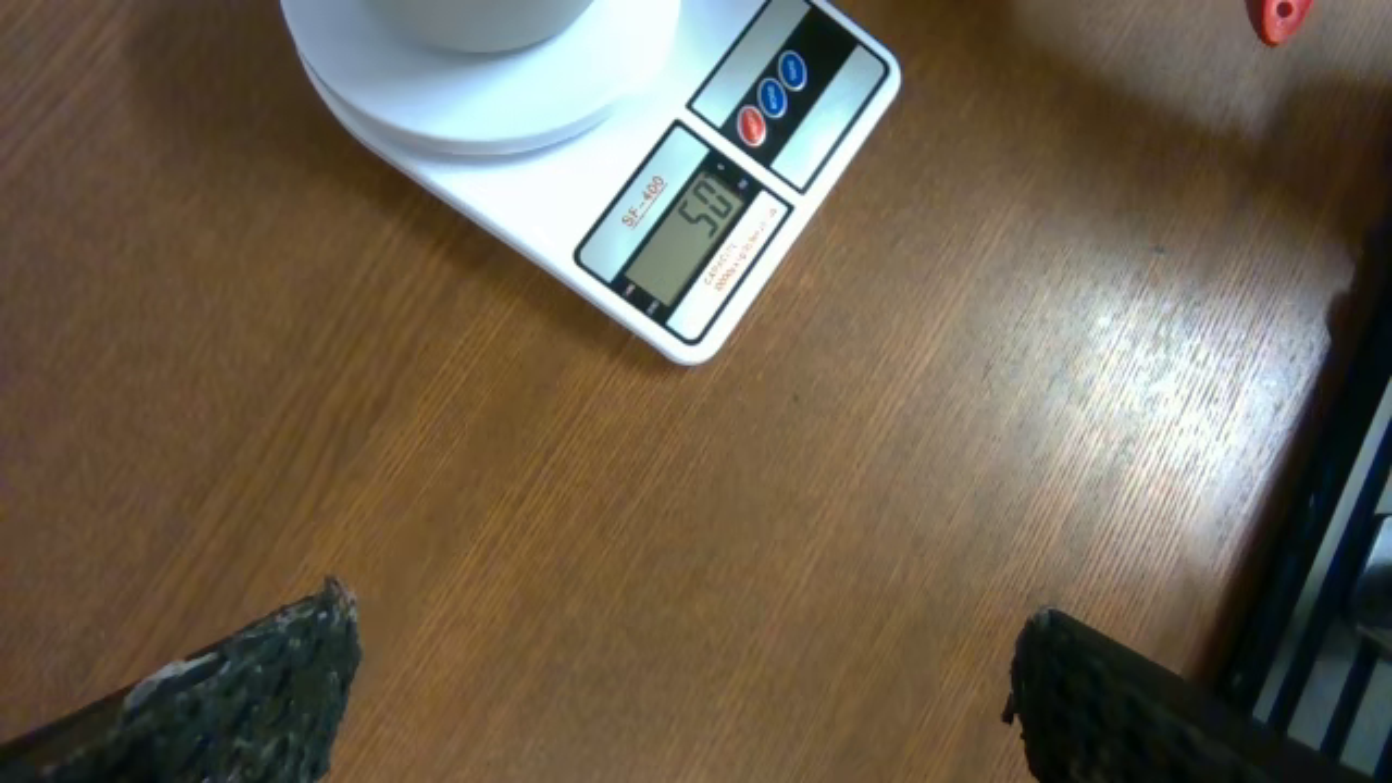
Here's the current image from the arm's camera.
<question>What's the minimum gripper opening that fits around the display? Measure in centimetres.</question>
<answer>2.0cm or so.</answer>
<question>What's the end-to-end length of the display? Measure in centimetres.</question>
<answer>Maybe 5.0cm.</answer>
